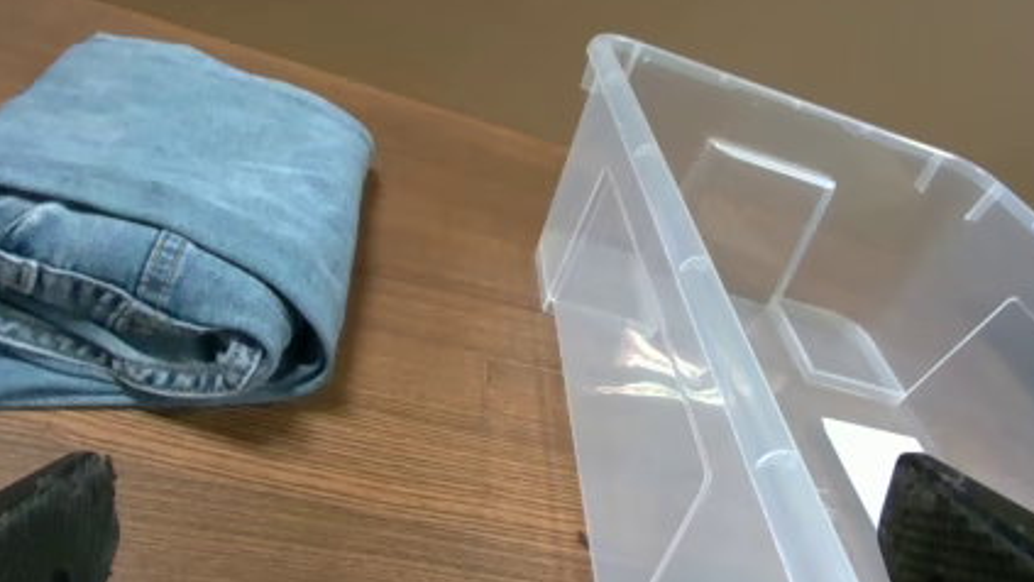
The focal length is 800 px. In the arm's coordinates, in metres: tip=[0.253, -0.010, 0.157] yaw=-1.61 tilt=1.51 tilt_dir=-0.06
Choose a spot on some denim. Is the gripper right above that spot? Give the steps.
Denim: pixel (103, 267)
Going straight down, the gripper lands: below the image
Gap right in the image ≈ -0.108 m
Gap up in the image ≈ 0.168 m
Image right, in the arm's axes = (cos(yaw), sin(yaw)) = (cos(-1.61), sin(-1.61)) = (-0.039, -0.999)
Image up, in the arm's axes = (-sin(yaw), cos(yaw)) = (0.999, -0.039)
Move = gap right × image right + gap up × image up = -0.108 × (-0.039, -0.999) + 0.168 × (0.999, -0.039) = (0.172, 0.101) m
New position = tip + move = (0.253, -0.010) + (0.172, 0.101) = (0.425, 0.091) m
Length of the move = √(0.172² + 0.101²) = 0.199 m
Lined up (within 0.02 m)? 0.199 ≥ 0.02, so no
